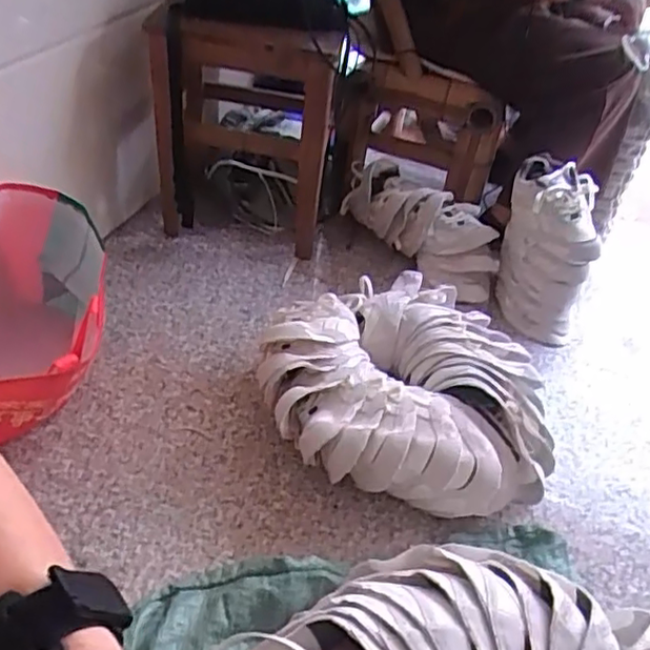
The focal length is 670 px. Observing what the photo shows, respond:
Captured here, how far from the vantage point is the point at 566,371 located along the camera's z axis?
1072mm

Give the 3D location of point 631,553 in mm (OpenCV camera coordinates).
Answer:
(387, 289, 844)

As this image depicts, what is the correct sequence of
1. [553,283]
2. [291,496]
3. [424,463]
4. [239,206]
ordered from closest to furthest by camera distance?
[424,463] → [291,496] → [553,283] → [239,206]

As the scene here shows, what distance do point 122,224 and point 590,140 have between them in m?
0.813

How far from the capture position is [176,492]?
0.852 metres

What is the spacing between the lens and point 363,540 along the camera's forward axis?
32.72 inches

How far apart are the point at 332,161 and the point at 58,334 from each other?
56.7cm

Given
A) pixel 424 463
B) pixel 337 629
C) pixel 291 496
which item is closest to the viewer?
pixel 337 629

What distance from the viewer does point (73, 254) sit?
939 millimetres

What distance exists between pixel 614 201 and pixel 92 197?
0.939 metres

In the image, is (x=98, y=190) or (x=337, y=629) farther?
(x=98, y=190)

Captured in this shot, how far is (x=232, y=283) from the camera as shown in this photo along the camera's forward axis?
1173 millimetres

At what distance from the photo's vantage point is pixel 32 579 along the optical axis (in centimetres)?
23.0

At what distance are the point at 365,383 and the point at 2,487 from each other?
616 millimetres

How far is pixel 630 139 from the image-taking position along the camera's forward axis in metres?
1.109

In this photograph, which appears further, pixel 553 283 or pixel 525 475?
pixel 553 283

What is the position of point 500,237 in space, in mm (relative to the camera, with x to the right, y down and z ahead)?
(288, -145, 1100)

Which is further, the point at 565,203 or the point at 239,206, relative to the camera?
the point at 239,206

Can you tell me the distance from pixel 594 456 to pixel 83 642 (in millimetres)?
864

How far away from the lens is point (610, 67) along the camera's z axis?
1009 millimetres

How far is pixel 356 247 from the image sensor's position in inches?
51.18

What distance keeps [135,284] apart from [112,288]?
3.8 centimetres

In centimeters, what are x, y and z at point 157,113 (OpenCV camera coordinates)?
(-26.2, -33.1, 104.4)
